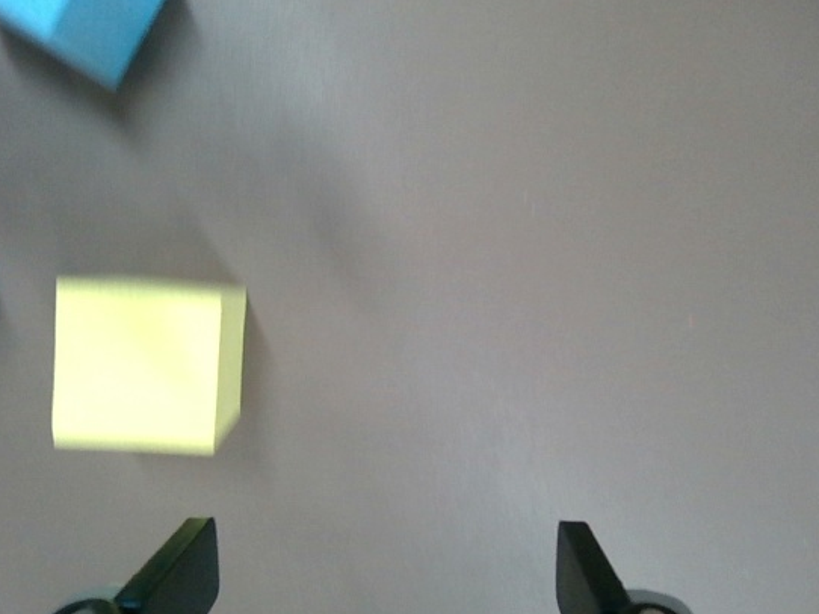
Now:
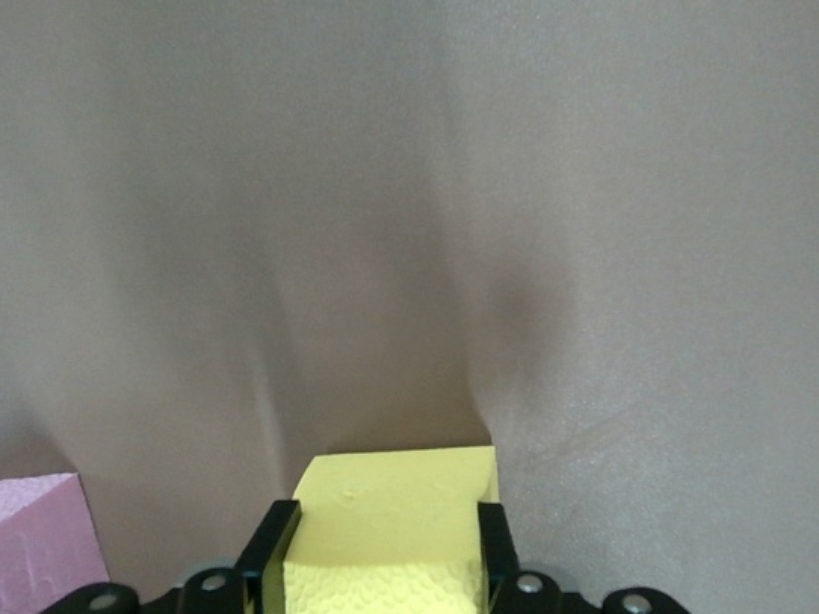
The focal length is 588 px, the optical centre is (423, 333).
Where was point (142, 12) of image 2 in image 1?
out of view
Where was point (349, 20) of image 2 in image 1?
[57, 573]
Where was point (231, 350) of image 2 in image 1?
out of view
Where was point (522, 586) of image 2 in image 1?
on the gripper
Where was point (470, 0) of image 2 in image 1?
[120, 542]
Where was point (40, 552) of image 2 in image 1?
out of view
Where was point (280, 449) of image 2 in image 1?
out of view
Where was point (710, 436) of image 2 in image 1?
out of view
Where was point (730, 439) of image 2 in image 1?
out of view
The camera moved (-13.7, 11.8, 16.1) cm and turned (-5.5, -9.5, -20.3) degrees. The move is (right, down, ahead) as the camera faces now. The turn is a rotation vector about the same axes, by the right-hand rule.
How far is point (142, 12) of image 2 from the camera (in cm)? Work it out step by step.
Match in image 1: out of view, so can't triangulate
Depth by eye: about 17.0 cm
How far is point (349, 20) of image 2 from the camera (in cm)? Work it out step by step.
Match in image 1: (57, 573)
Lens distortion: small
Without the rotation = (57, 573) rotated by (5.5, 9.5, 20.3) degrees = (143, 384)
Disparity in y = 384 - 20 = 364 px
Pixels from centre = 384 - 333 = 51 px
Depth = (focal length * move down - pixels from centre * move ahead) / disparity = (588 * 11.8 - 51 * 16.1) / 364 = (6938.4 - 821.1) / 364 = 6117.3 / 364 = 16.8 cm
